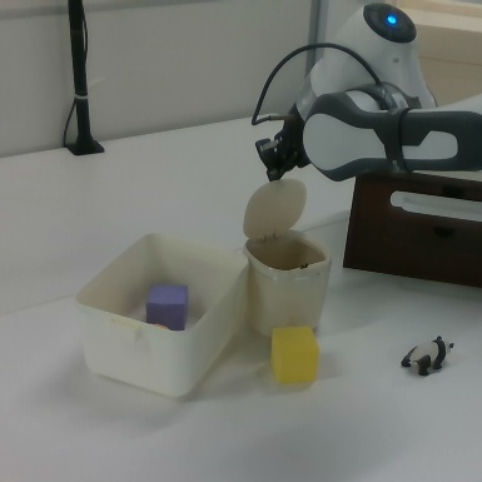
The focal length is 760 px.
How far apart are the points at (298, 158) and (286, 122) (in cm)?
7.8
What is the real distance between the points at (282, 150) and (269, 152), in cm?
1.8
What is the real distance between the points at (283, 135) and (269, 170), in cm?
10.5
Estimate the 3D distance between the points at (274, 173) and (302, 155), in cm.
6.8
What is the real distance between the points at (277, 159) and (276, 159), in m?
0.003
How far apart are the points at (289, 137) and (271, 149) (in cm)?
4.4
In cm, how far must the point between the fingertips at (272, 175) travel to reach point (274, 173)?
2.1
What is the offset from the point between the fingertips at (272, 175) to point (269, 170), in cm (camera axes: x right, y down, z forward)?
-0.3, -0.4, -2.2
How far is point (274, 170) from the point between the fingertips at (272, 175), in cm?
3.1
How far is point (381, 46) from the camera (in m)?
0.887
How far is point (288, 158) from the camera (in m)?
1.119
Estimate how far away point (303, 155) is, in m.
1.128
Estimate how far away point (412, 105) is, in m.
0.904
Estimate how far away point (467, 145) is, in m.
0.759
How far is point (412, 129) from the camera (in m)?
0.794
